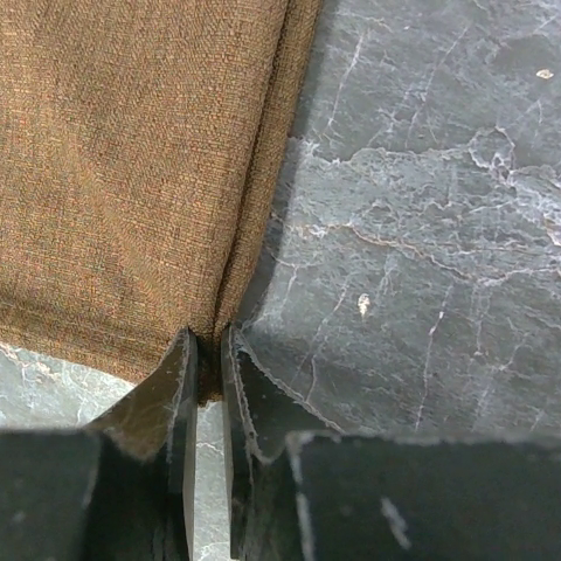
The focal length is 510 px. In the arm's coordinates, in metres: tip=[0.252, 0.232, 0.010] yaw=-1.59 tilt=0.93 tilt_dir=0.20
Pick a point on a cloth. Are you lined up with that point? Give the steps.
Cloth: pixel (4, 157)
Going straight down, the gripper lands at: (216, 337)
Offset right in the image ≈ -0.076 m
Offset up in the image ≈ 0.061 m
Image right, in the arm's axes = (cos(yaw), sin(yaw)) = (cos(-1.59), sin(-1.59)) = (-0.019, -1.000)
Image up, in the arm's axes = (-sin(yaw), cos(yaw)) = (1.000, -0.019)
Move = offset right × image right + offset up × image up = -0.076 × (-0.019, -1.000) + 0.061 × (1.000, -0.019) = (0.062, 0.075) m
New position = tip + move = (0.252, 0.232) + (0.062, 0.075) = (0.314, 0.307) m
Distance to move = √(0.062² + 0.075²) = 0.097 m
Lined up (within 0.02 m)? 0.097 ≥ 0.02, so no
